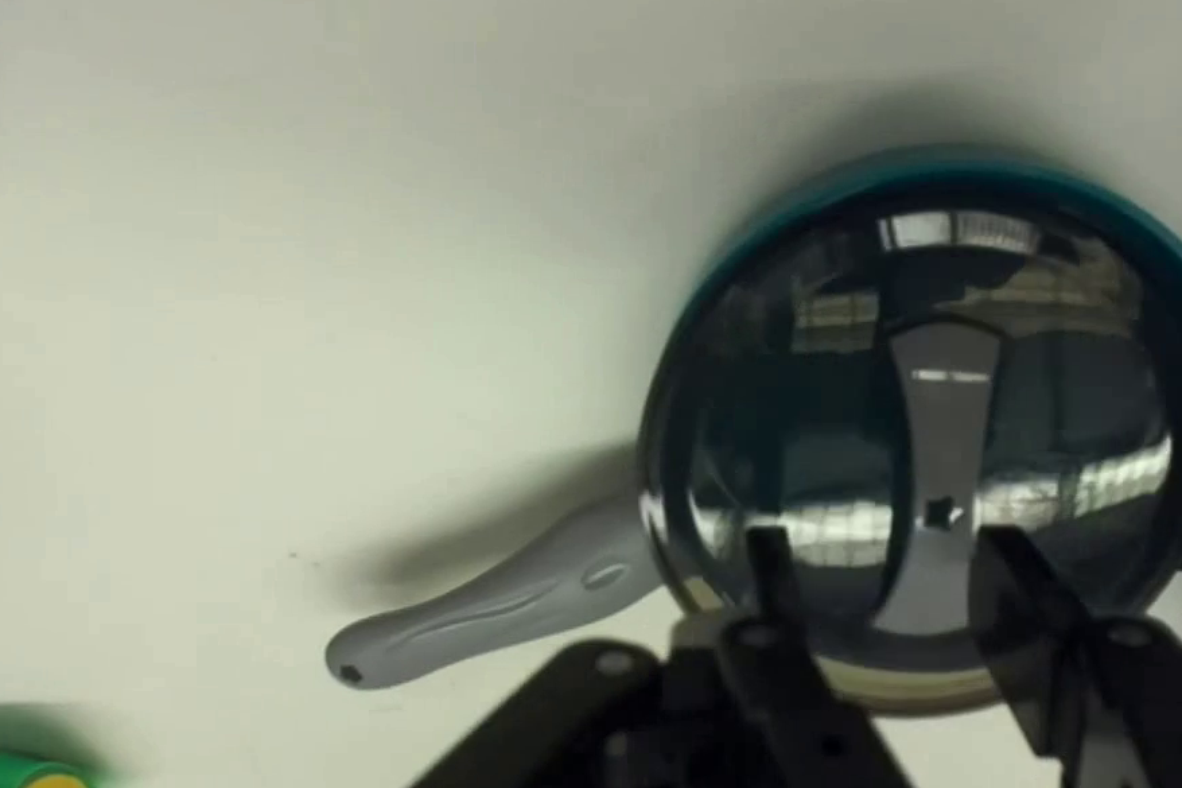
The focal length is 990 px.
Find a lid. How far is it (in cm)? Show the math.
Pixel: (928, 358)
Opposite edges: (699, 295), (1181, 556)
Apparent size = √((1181 - 699)² + (556 - 295)²) = 548 px
Physical size ≈ 10.9 cm
Depth = focal length × physical size / apparent size = 990 × 10.9 / 548 = 19.7 cm
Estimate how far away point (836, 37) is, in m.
0.191
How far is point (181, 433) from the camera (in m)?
0.246
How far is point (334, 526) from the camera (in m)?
0.256
